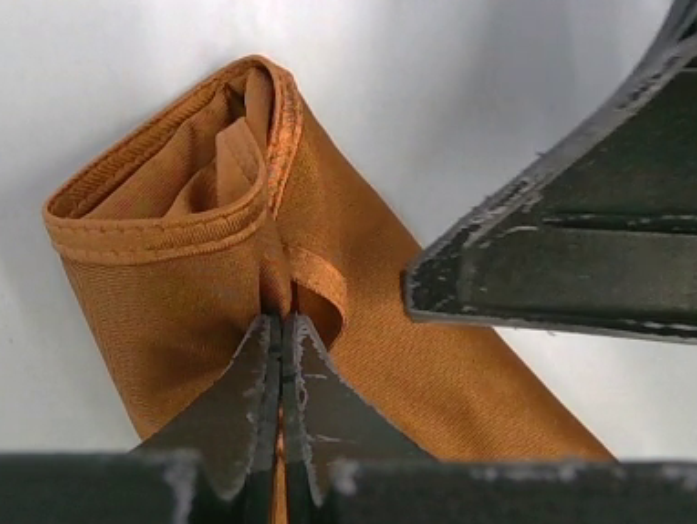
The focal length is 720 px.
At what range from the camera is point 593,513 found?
1.35 inches

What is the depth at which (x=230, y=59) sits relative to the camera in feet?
0.649

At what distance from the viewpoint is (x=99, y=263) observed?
13.6 centimetres

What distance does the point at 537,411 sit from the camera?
0.705 feet

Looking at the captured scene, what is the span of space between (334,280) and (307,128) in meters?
0.043

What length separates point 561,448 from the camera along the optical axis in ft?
0.718

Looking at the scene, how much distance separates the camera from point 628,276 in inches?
6.23

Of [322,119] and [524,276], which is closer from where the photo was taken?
[524,276]

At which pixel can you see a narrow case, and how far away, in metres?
(449, 369), 0.200 metres

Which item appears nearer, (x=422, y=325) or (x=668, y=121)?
(x=668, y=121)

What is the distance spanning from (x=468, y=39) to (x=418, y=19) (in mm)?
18

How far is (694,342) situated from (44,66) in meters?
0.165

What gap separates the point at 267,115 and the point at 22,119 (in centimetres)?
6.3

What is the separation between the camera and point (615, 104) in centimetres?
15.8

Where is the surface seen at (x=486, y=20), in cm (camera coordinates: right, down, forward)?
(4.4, -7.8, 23.3)

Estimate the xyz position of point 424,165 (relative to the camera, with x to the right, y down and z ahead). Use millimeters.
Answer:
(23, -30, 220)

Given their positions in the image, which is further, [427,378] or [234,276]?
[427,378]

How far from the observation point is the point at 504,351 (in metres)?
0.212
